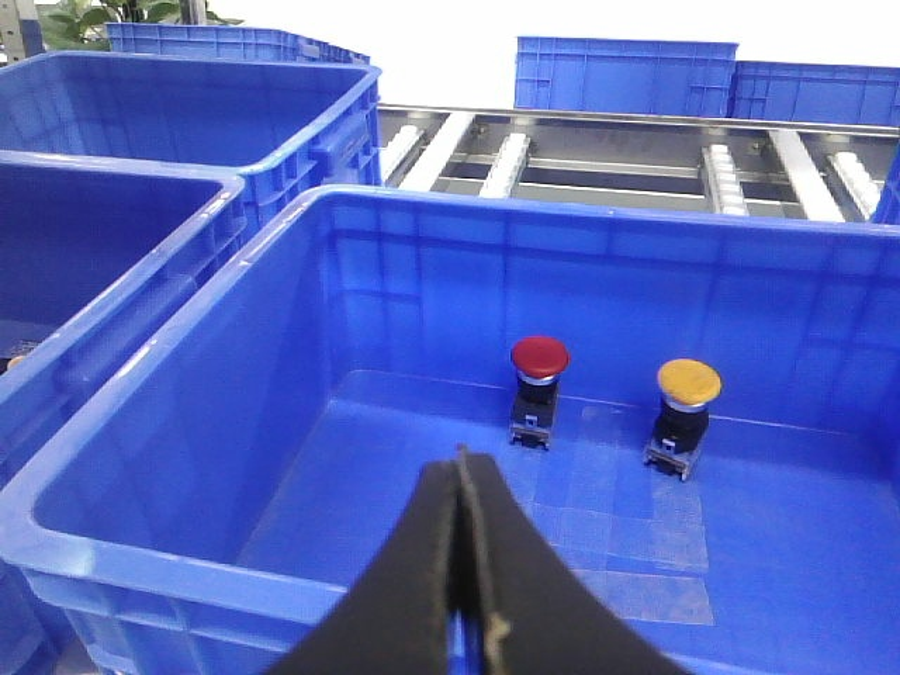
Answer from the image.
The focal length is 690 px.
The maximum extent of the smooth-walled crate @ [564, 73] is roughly 0.34 meters.
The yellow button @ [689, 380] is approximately 0.04 meters in width.
